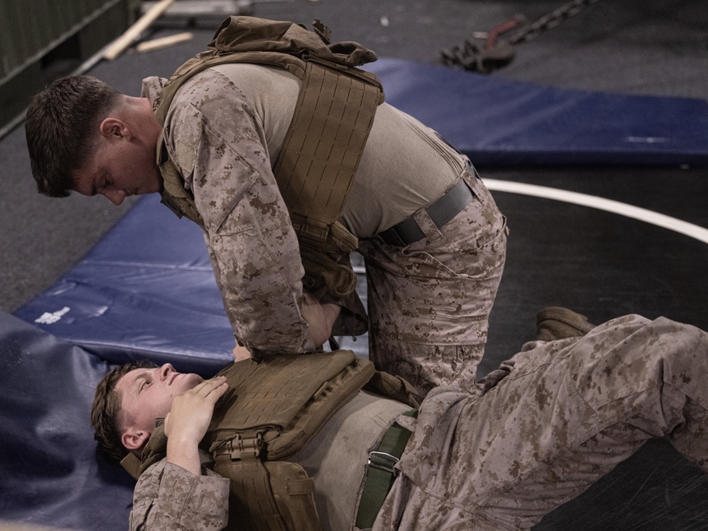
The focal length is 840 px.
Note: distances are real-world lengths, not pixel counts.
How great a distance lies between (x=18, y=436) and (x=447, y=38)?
496cm

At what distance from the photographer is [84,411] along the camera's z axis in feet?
8.63

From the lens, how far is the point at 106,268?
11.4 feet

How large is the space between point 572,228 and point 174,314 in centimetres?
187

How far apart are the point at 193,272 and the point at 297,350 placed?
4.84ft

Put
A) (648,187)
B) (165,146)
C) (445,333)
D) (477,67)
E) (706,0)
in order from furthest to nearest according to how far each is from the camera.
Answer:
(706,0)
(477,67)
(648,187)
(445,333)
(165,146)

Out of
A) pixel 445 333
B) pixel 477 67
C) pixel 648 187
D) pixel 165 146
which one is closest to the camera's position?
pixel 165 146

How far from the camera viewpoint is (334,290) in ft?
7.01

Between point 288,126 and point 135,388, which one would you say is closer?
point 288,126

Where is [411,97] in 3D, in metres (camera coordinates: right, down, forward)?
(0.33, -0.96, 4.82)

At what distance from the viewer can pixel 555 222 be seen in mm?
3926

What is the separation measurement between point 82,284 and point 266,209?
1813 millimetres

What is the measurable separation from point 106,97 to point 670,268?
2499mm

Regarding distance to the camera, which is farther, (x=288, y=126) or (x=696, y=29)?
(x=696, y=29)

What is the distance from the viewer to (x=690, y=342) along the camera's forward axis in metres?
1.63

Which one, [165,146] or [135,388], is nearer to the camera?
[165,146]

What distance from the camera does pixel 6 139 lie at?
5.09 meters

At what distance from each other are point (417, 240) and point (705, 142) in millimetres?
2778

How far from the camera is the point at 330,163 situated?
1.95 meters

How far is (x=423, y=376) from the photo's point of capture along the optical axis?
89.0 inches

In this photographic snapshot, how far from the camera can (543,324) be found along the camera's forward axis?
2644 mm

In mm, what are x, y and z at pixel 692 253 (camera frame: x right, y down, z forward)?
(1441, -51, 3619)

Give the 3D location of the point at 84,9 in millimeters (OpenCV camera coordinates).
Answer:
(-1927, -1824, 5985)
